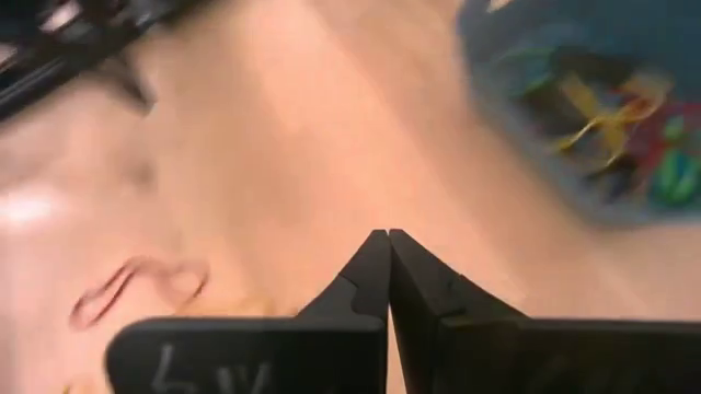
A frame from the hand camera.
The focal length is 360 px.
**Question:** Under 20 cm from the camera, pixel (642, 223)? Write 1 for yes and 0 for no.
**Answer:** 0

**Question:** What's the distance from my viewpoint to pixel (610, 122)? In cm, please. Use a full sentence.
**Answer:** Along the camera's viewing axis, pixel (610, 122) is 26.8 cm out.

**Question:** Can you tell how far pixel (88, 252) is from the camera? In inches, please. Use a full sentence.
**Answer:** Pixel (88, 252) lies at roughly 13.8 in from the camera.

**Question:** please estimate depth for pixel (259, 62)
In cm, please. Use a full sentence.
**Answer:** The depth of pixel (259, 62) is 38.5 cm.

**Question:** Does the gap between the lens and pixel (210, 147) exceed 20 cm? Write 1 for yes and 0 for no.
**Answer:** 1

